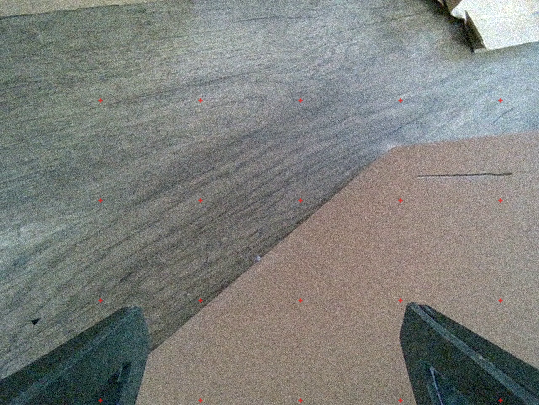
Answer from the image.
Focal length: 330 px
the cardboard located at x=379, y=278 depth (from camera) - 0.17 meters
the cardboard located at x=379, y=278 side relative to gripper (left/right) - right
